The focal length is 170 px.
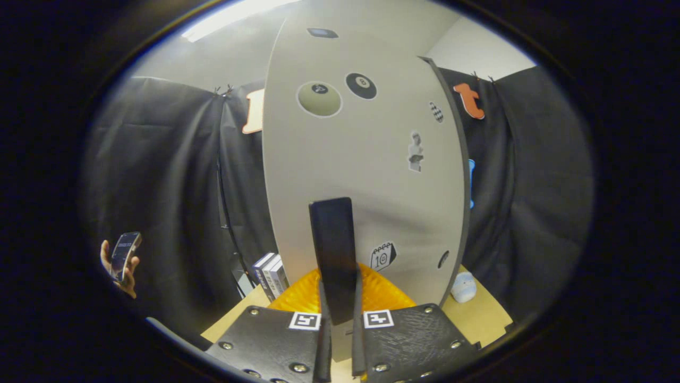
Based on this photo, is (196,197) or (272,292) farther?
(196,197)

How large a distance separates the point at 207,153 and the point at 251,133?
25.2 cm

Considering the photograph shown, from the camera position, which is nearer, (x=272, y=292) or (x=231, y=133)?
(x=272, y=292)

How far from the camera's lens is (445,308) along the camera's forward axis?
387mm

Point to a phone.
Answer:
(123,255)

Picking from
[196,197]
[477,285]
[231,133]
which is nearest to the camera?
[477,285]

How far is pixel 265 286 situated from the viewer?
0.461 metres

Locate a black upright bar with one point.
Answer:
(333, 244)

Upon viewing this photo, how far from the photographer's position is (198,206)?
1.913 ft

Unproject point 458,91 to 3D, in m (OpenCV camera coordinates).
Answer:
(0.572, -0.617, 0.570)

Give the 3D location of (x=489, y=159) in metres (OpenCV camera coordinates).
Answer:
(0.706, -0.217, 0.616)

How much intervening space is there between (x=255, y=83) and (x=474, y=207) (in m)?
1.373

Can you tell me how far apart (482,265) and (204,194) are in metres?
1.564

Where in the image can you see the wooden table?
(486, 319)

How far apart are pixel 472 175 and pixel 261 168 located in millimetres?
978

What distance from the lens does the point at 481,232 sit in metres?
0.696

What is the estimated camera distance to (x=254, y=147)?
69.9cm

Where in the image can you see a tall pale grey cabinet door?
[362,176]

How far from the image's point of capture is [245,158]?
702mm

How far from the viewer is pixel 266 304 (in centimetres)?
50.5

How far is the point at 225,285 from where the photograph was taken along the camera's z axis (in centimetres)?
62.6
